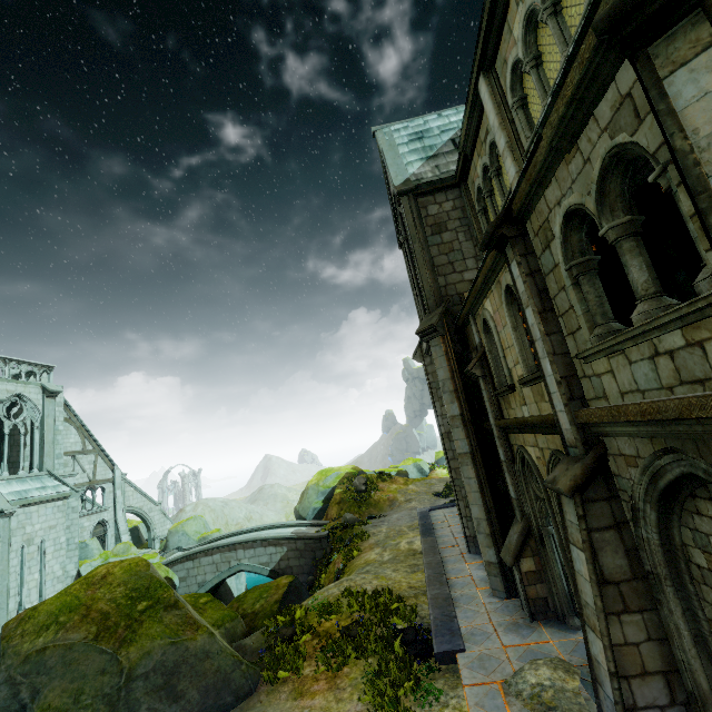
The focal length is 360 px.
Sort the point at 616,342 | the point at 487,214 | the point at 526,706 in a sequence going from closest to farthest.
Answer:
the point at 616,342
the point at 526,706
the point at 487,214

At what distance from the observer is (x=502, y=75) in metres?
8.71

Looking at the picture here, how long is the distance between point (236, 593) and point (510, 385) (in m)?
29.7

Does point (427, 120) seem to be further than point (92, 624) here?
Yes

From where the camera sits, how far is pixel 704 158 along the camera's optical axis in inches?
98.8

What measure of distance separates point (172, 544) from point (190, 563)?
5840 mm

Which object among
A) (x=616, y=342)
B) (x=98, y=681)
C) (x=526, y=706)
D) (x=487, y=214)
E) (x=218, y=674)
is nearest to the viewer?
(x=616, y=342)

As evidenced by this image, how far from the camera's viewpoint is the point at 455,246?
522 inches

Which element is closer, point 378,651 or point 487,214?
point 378,651

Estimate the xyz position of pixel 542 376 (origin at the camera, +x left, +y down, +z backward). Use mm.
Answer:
(-3106, 343, -5934)

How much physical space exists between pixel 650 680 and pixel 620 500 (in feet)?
7.04

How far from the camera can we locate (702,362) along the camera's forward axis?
10.4ft

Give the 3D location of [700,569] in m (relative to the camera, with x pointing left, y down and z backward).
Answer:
(-4.02, 2.49, -4.16)

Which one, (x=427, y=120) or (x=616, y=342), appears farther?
(x=427, y=120)

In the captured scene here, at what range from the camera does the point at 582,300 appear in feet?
16.2

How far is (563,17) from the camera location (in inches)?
254

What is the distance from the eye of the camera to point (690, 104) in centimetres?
257

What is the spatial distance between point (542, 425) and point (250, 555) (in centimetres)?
2246

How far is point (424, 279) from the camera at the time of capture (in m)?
13.2

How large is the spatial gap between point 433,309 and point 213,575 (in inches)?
880

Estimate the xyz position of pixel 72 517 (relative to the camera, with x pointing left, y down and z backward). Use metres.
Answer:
(16.39, 9.37, -20.61)

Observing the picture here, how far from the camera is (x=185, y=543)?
91.8 ft

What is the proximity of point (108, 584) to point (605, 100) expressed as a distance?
14784 mm
